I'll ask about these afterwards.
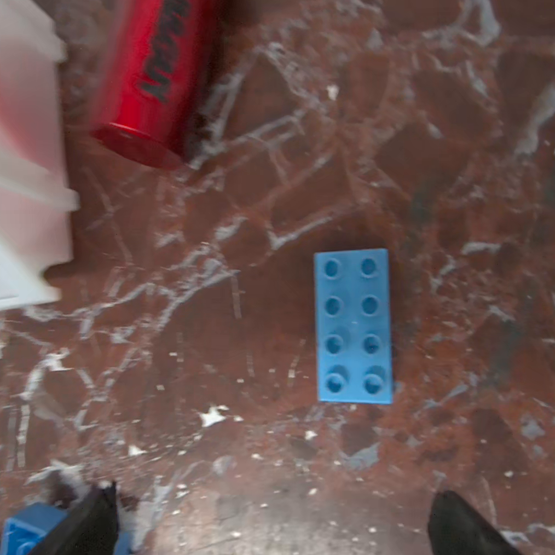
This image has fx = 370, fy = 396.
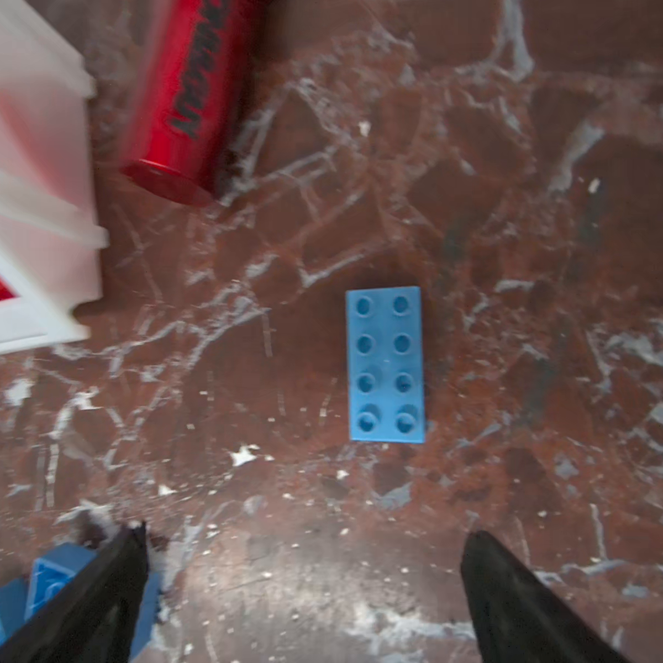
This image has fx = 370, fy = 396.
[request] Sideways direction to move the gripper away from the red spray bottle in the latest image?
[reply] right
